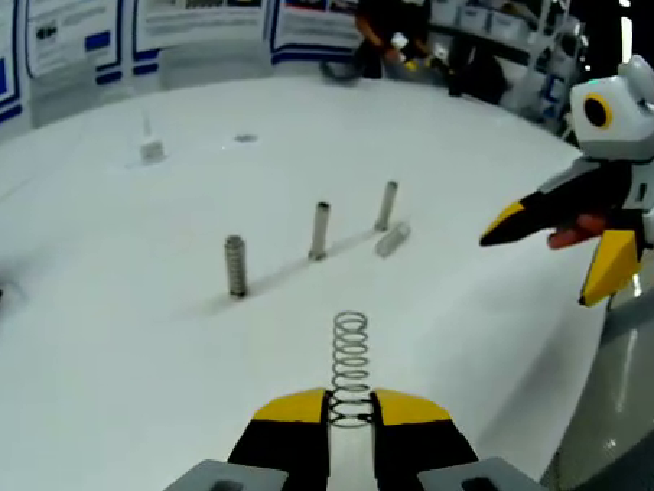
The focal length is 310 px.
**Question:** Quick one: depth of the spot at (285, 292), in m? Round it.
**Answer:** 0.26 m

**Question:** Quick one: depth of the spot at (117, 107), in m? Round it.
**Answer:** 0.67 m

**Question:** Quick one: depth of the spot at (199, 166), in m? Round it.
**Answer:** 0.41 m

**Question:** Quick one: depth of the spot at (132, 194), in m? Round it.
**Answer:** 0.34 m

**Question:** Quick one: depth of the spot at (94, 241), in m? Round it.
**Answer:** 0.27 m

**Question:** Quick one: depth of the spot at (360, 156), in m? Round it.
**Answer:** 0.50 m

